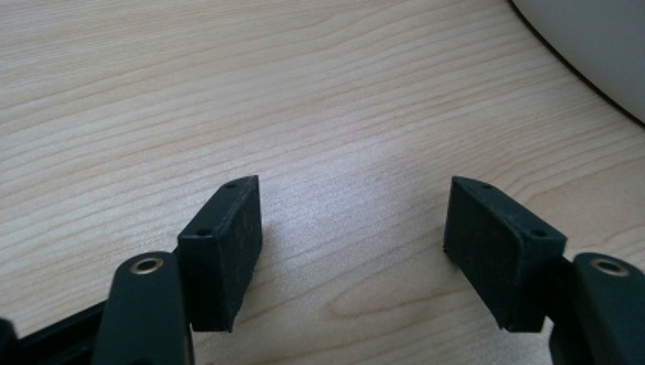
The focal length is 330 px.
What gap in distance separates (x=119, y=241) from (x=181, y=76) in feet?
0.248

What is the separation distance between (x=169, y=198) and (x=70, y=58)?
9.4cm

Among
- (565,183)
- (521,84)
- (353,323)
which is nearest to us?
(353,323)

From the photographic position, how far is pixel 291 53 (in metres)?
0.152

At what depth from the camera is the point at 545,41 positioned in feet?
0.516

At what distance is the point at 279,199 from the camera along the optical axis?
11.4cm

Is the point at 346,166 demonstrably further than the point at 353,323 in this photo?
Yes

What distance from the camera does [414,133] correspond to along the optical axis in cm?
12.9

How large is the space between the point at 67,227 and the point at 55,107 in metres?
0.059

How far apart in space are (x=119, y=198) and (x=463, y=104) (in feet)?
0.448

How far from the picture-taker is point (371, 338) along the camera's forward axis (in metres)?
0.093

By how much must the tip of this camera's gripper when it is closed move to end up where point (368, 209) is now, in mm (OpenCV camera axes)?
(6, 1, -1)

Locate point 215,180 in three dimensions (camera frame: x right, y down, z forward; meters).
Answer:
(-0.039, -0.001, 0.118)

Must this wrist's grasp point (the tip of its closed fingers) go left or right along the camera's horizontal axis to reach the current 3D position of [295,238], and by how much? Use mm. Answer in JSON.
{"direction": "left", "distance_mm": 18}

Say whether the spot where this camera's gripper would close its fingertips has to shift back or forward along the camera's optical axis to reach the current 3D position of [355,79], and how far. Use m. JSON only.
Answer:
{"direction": "forward", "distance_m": 0.030}

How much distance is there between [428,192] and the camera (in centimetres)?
11.6

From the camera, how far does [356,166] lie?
121 millimetres

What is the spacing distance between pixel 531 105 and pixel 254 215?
0.123 m

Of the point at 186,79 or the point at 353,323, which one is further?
the point at 186,79

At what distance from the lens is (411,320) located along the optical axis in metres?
0.095

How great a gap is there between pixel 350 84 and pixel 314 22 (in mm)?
46

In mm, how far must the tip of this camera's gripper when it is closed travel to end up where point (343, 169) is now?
14

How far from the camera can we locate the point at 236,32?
0.159m

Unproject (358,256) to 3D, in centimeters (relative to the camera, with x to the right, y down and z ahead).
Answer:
(1.1, 2.3, 10.4)

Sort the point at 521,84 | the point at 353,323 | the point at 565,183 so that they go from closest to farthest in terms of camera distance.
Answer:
the point at 353,323 → the point at 565,183 → the point at 521,84

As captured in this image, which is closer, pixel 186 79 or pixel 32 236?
pixel 32 236

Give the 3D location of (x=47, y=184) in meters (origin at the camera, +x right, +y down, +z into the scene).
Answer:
(-0.098, 0.001, 0.117)
